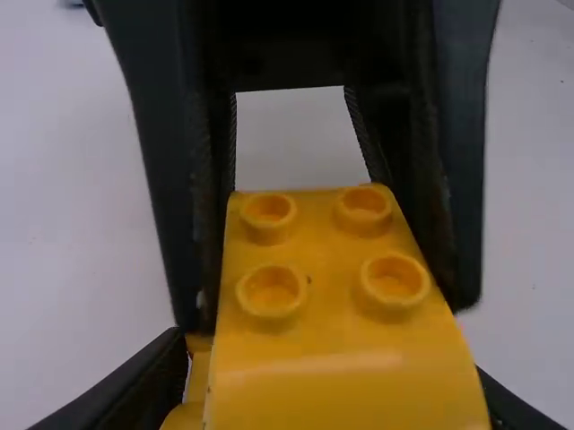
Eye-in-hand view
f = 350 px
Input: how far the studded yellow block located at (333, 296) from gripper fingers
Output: ~50 mm
